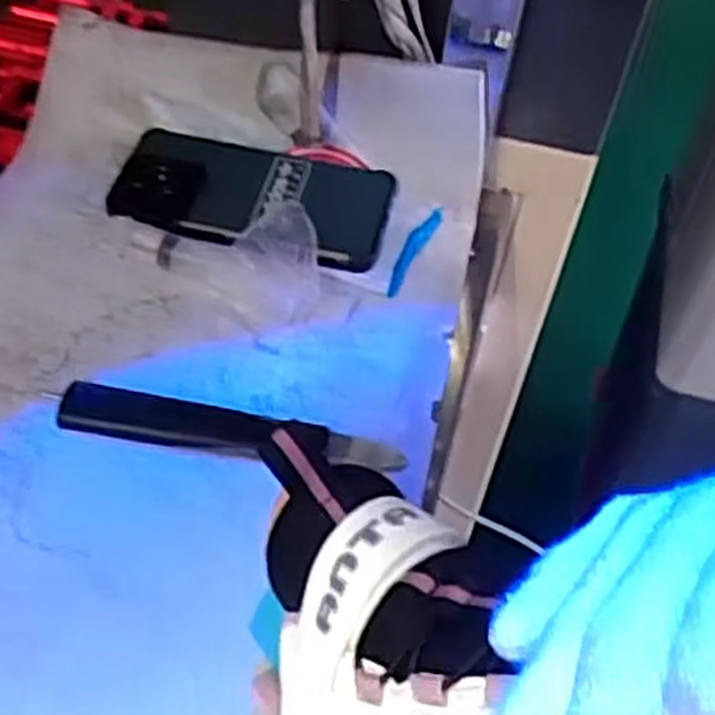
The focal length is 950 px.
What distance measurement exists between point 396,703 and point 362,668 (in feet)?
0.058

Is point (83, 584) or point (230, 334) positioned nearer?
point (83, 584)

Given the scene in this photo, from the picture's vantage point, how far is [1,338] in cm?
49.7

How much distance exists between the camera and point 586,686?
18.0cm

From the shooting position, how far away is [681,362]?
0.850 m

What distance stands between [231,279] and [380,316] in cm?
8.6

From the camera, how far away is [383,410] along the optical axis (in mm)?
492

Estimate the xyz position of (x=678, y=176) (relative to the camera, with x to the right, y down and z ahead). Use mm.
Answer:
(255, -145, 766)

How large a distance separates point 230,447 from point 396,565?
199mm

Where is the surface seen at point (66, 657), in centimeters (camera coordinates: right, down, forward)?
(-12.0, 12.3, 38.7)

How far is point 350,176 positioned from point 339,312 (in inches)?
4.25

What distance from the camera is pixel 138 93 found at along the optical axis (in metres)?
0.612

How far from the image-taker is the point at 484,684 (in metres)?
0.229

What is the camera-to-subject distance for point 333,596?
10.87 inches

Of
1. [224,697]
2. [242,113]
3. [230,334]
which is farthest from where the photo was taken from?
[242,113]

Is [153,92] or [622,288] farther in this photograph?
[622,288]

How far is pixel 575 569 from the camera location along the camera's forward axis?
0.717 feet

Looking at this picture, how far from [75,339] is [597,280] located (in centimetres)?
46.7

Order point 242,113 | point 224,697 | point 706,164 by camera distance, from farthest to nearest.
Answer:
point 706,164
point 242,113
point 224,697

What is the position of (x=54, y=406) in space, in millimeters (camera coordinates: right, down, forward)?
(-150, 24, 463)

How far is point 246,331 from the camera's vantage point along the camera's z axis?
516mm

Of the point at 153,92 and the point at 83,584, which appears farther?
the point at 153,92

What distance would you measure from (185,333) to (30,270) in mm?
100
